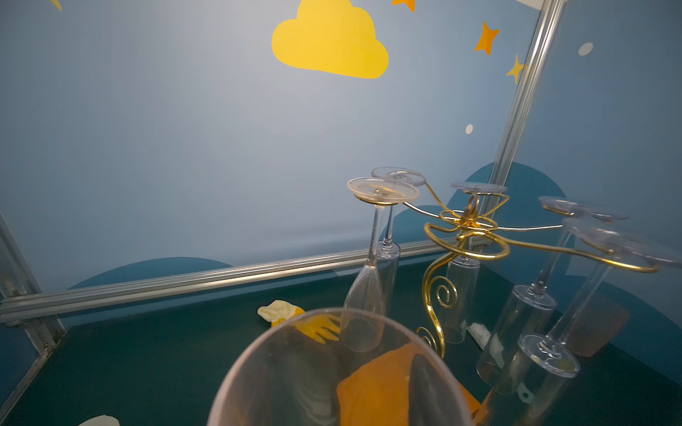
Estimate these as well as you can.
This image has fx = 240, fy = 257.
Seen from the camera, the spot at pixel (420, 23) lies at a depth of 52 cm.
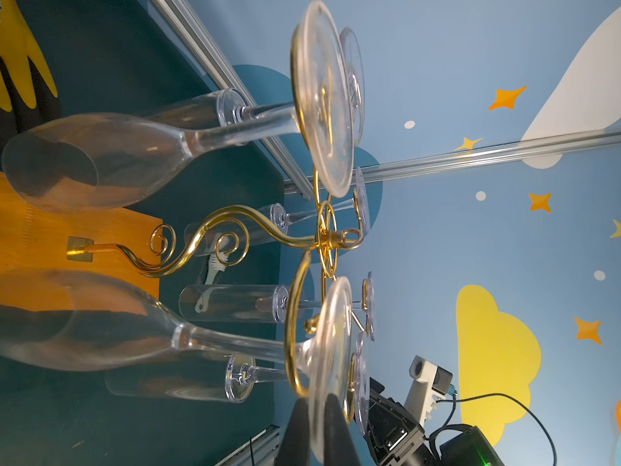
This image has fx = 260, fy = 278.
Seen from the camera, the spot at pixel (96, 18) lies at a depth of 38 cm.
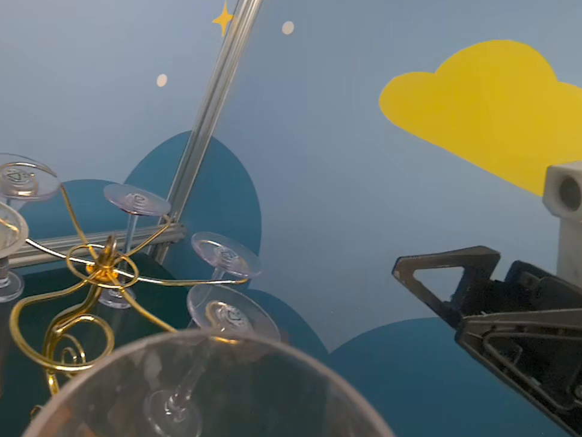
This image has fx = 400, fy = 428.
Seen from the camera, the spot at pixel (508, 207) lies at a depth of 73 cm.
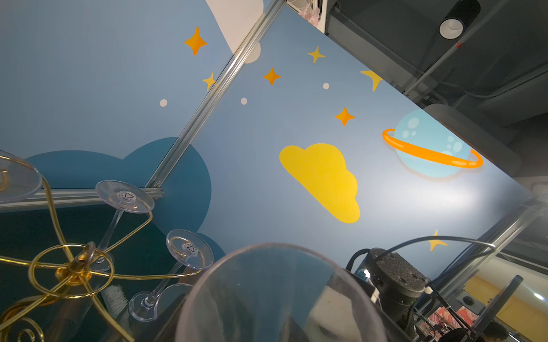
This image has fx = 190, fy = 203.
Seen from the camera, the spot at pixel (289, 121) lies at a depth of 72 cm.
